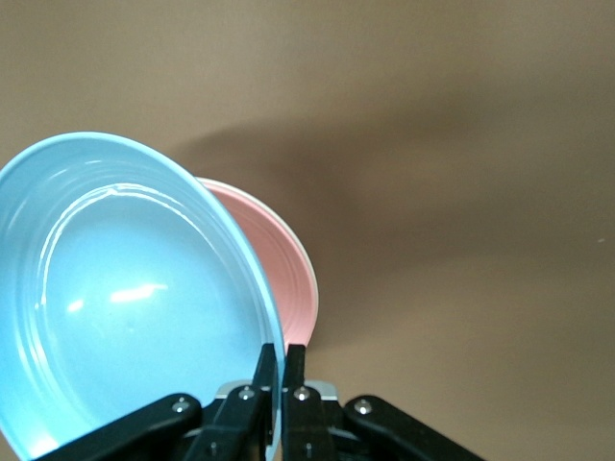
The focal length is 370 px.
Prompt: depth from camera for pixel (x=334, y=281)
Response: 0.315 m

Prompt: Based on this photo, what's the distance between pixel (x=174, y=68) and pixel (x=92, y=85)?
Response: 0.066 m

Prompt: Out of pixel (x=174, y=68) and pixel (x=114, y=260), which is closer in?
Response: pixel (x=114, y=260)

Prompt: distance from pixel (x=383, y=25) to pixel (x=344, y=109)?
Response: 0.058 m

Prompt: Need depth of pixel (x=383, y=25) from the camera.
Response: 0.239 m

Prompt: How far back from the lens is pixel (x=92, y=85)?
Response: 0.275 m

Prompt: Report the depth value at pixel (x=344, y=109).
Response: 0.262 m

